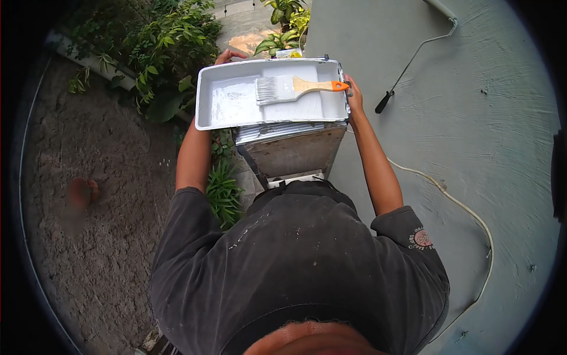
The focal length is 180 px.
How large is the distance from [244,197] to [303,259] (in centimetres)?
229.4

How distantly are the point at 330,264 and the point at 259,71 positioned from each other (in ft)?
1.331

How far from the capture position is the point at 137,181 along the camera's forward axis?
115.8 centimetres

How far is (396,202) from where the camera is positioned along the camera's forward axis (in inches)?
15.42

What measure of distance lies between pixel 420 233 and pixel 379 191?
0.541ft

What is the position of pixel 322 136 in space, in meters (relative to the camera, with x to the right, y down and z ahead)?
(0.085, -0.098, 0.439)

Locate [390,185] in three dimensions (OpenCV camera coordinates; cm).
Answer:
(25.2, 2.4, 40.0)

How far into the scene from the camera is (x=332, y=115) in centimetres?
40.9

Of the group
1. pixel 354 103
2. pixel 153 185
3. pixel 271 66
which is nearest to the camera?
pixel 271 66

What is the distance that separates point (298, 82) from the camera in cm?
35.0

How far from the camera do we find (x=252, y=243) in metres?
0.246

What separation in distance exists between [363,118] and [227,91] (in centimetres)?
35.3

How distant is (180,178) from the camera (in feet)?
1.207

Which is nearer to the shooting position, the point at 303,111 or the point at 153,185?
the point at 303,111

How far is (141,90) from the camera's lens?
104.2 centimetres

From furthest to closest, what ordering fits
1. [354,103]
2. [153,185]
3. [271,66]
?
[153,185] > [354,103] > [271,66]

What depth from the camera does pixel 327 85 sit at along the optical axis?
345 millimetres

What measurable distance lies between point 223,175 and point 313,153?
154.8 cm

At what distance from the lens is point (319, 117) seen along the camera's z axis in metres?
0.364

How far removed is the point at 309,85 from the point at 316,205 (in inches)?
10.00

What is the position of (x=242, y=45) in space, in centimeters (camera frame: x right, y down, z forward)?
(-74.1, -211.8, 232.4)

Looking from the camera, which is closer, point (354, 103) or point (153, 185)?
point (354, 103)
